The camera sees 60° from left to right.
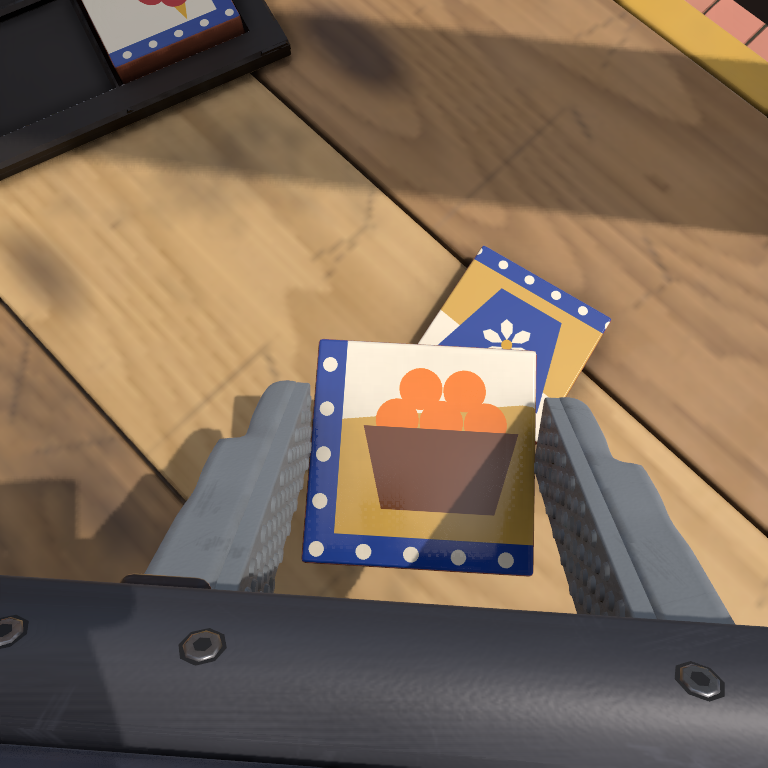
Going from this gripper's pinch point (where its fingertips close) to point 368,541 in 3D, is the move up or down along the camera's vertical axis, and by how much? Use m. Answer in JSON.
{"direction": "down", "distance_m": 0.027}

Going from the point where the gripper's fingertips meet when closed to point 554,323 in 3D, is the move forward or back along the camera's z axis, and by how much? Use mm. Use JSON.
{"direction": "forward", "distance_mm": 80}

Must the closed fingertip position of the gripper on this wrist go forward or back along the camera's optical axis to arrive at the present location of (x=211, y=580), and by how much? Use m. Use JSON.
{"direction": "back", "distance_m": 0.068}

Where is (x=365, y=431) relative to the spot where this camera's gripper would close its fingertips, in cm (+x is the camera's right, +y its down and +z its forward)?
(-1.4, 0.2, 0.0)

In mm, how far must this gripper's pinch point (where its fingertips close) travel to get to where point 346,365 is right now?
24

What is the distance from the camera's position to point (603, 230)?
26.6cm

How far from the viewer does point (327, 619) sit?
0.07 metres

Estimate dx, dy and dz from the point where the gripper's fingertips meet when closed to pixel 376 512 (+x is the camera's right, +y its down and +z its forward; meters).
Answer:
(-0.012, 0.021, -0.004)

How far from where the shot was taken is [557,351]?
0.24m

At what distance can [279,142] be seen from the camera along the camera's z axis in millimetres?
276

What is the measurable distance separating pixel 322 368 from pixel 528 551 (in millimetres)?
66

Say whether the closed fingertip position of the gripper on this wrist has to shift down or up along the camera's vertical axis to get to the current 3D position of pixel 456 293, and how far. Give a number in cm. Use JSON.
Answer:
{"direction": "up", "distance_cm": 4.3}

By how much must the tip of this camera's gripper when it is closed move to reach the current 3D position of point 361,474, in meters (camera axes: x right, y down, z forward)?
(-0.015, 0.012, -0.002)

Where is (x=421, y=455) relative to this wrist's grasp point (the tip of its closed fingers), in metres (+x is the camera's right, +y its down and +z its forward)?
(-0.001, 0.007, -0.001)

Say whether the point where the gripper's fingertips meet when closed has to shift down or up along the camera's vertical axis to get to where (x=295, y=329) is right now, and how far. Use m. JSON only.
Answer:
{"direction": "up", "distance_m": 0.031}

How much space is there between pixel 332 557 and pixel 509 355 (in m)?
0.07

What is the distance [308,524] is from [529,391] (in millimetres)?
63

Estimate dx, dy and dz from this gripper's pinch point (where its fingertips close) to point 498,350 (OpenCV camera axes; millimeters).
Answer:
(19, -19, 4)

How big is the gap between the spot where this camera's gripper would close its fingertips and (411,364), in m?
0.02

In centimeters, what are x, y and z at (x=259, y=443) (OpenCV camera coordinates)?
(-2.4, 1.2, 13.0)
